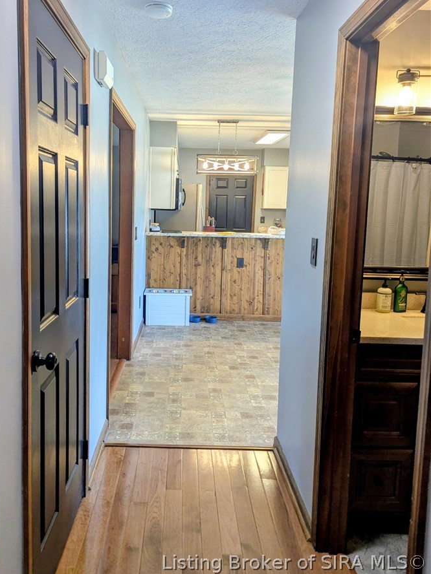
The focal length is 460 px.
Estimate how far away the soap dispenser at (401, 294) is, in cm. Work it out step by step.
Endpoints: (402, 274), (399, 313)
Real size ≈ 19.3 cm
Apparent size = √((402 − 399)² + (313 − 274)²) = 39 px
Distance from the camera = focal length × real size / apparent size = 460 × 19.3 / 39 = 227.6 cm
